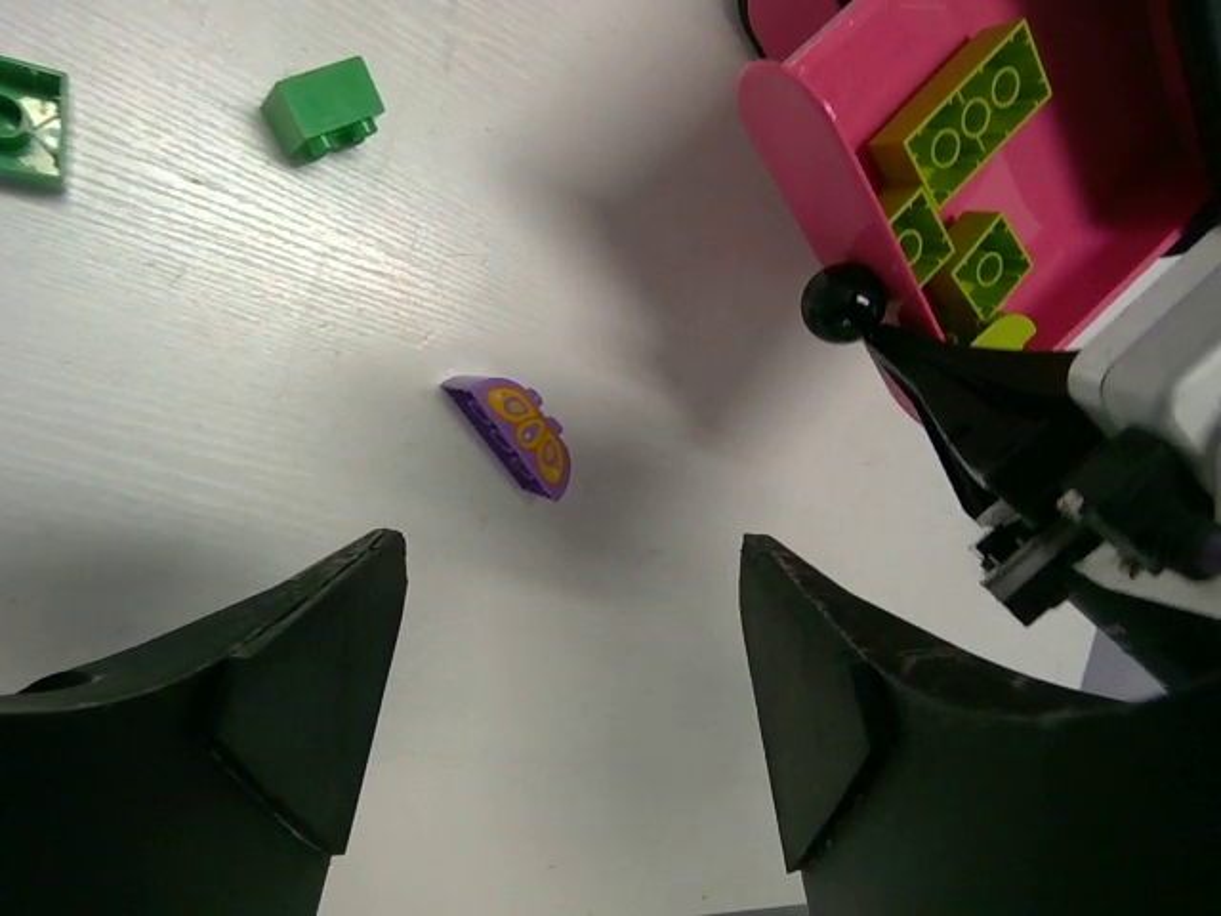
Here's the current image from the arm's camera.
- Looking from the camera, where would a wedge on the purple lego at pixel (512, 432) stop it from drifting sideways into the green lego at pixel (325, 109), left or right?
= left
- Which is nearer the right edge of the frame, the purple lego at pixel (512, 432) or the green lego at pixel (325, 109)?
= the purple lego
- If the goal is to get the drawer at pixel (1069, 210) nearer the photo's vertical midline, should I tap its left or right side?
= right
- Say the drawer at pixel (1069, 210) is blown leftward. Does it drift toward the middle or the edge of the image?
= the middle
